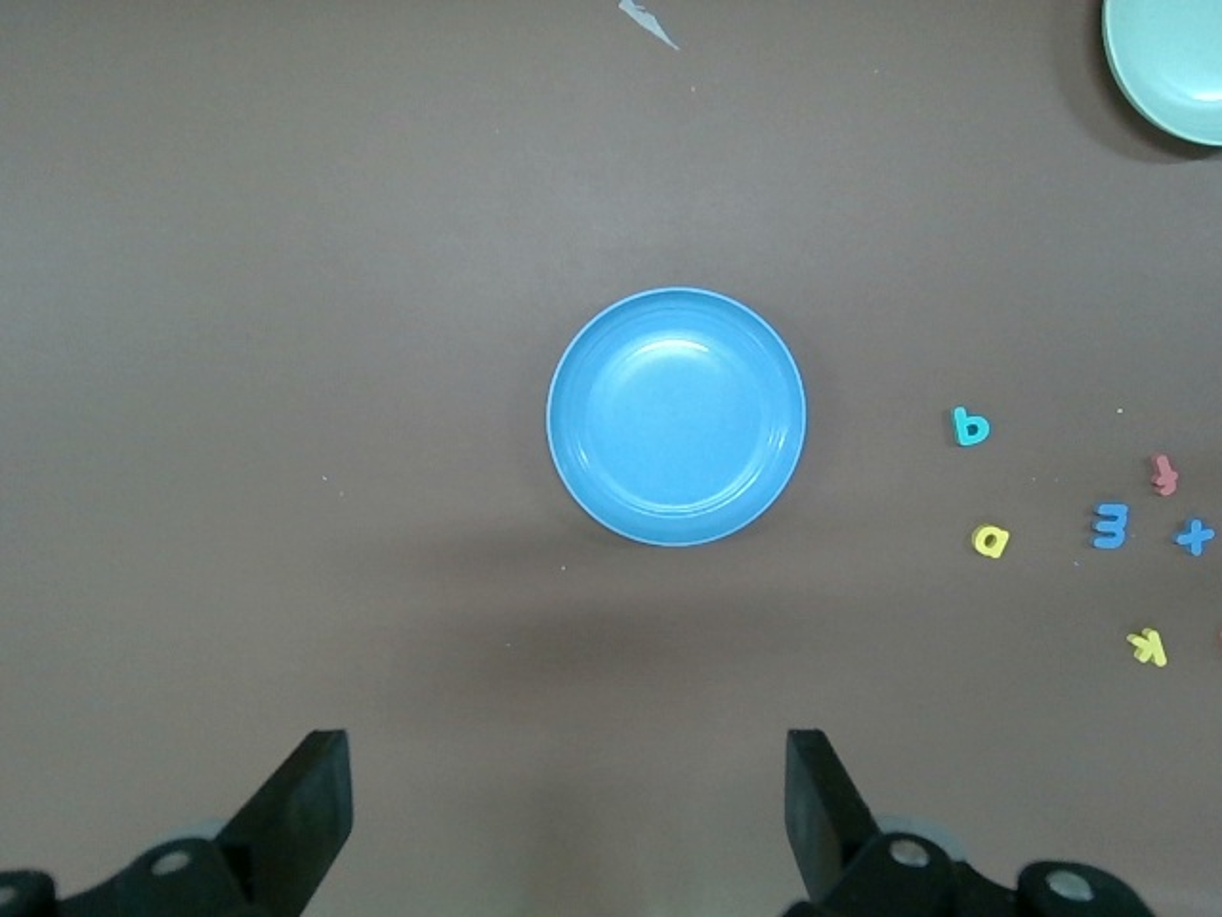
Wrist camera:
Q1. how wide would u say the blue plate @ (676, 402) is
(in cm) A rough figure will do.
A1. 19

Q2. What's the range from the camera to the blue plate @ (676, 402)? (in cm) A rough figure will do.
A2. 58

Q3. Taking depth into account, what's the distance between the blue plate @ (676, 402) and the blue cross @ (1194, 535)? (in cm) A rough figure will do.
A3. 44

